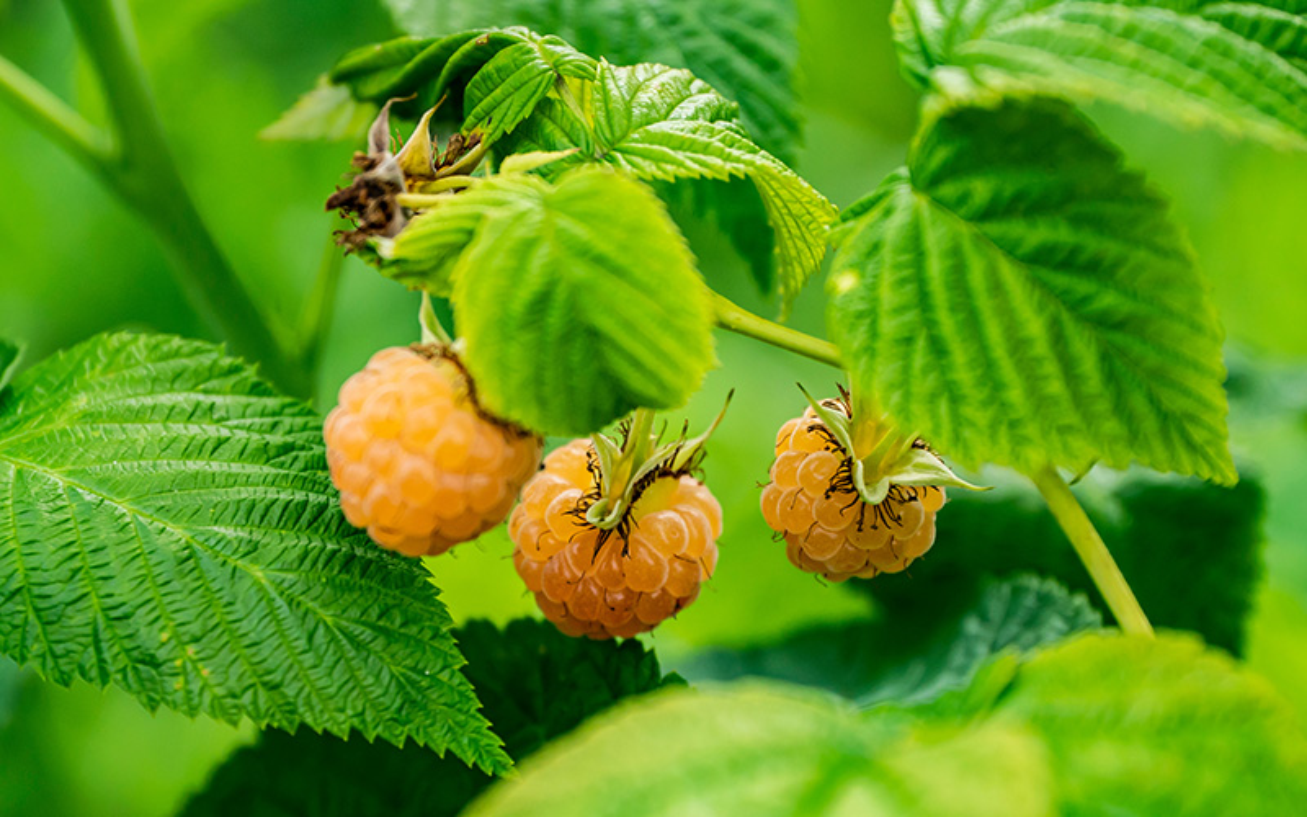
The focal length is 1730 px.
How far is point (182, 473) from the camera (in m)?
0.17
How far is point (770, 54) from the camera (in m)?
0.21
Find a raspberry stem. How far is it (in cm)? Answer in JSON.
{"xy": [1092, 551], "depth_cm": 15.7}
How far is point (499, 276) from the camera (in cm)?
14.4
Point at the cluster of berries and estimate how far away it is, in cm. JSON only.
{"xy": [554, 536], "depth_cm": 17.2}
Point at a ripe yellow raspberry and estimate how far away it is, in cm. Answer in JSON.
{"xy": [422, 453], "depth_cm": 15.3}
